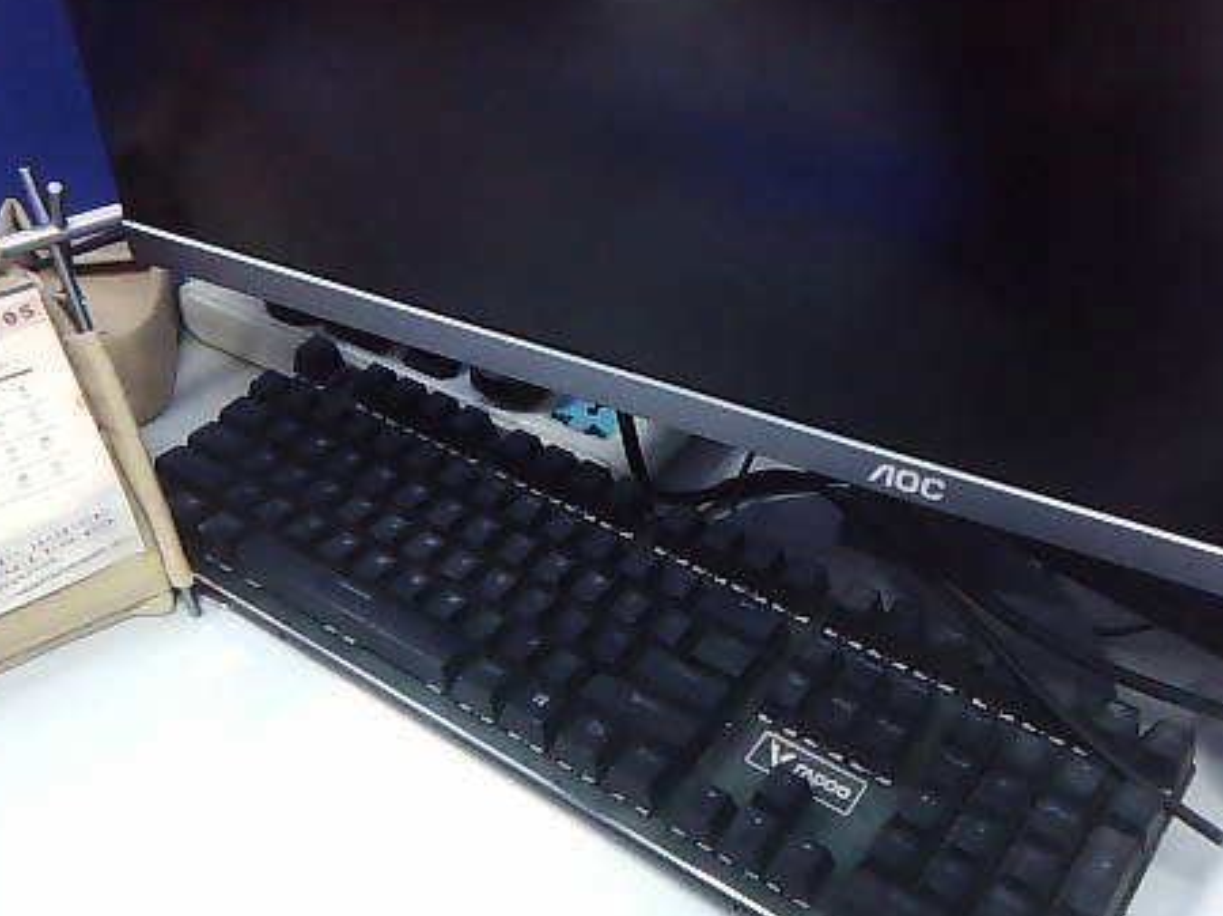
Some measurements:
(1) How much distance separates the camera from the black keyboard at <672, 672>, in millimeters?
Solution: 464 mm.
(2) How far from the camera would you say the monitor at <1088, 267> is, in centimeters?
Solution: 33.6 cm.
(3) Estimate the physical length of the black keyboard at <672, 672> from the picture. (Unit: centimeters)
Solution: 42.6 cm.
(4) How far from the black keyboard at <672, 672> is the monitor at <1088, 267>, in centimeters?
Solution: 20.3 cm.
